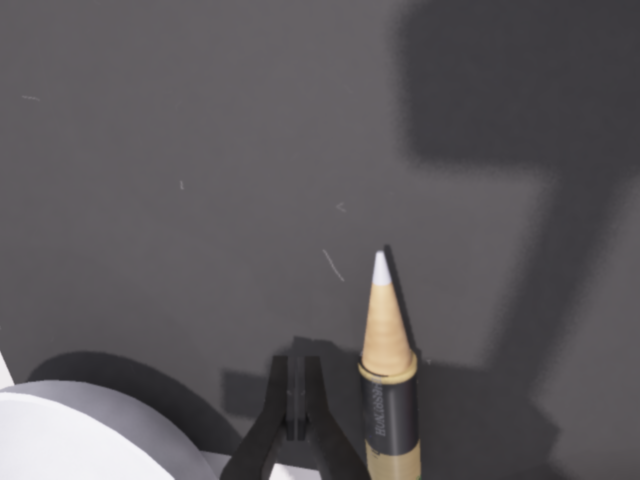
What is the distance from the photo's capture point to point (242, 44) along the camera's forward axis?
0.127m

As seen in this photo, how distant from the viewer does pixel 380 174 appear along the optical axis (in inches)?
5.17

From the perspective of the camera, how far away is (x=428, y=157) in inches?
4.97

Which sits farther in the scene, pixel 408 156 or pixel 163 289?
pixel 163 289

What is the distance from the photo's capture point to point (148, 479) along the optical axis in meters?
0.212

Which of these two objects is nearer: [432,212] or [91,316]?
[432,212]

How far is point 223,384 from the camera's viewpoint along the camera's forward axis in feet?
0.591

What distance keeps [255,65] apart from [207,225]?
53 mm

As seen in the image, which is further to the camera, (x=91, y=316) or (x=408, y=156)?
(x=91, y=316)

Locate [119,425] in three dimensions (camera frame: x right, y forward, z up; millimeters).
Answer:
(-66, 153, -61)

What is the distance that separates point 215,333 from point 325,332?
0.042 metres

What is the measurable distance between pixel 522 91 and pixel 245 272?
0.311 feet

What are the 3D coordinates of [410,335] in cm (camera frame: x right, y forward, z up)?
(2.8, 14.9, -2.9)

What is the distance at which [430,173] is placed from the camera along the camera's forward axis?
128 mm

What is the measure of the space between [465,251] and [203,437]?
0.438 feet

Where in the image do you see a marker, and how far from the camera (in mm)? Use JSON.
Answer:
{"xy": [389, 386], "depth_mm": 138}

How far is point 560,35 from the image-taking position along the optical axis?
108mm

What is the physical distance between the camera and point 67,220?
6.68 inches
